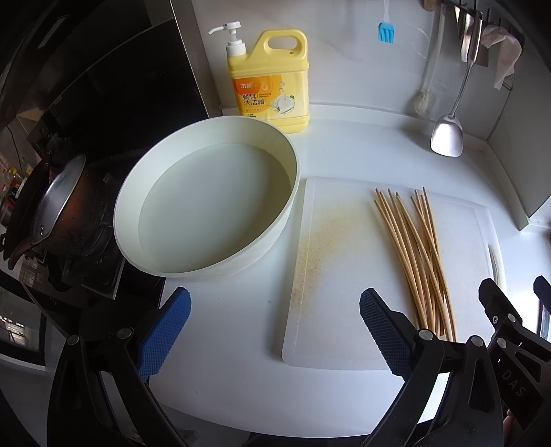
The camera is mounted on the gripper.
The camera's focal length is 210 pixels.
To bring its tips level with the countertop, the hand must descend 13.3 cm.
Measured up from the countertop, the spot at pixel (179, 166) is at 2.7 cm.
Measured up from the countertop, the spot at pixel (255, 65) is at 16.2 cm.
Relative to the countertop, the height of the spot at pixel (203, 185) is 2.4 cm.
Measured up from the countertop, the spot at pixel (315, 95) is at 5.6 cm.
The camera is 26.4 cm above the countertop.
